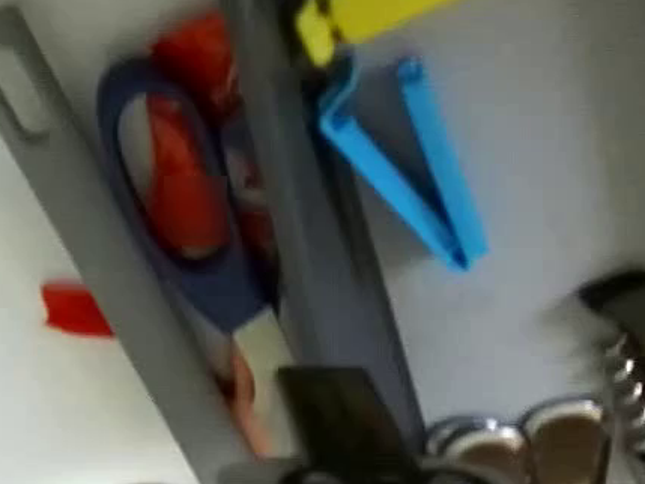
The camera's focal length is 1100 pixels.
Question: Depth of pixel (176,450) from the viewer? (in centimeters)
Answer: 27 cm.

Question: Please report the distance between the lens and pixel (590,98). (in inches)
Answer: 9 in.

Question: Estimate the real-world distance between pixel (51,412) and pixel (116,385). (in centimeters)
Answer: 2 cm.

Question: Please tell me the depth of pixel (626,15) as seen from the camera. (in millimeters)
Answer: 217 mm.

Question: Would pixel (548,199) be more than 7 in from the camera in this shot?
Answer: Yes.

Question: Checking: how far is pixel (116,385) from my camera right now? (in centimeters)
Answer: 26 cm.

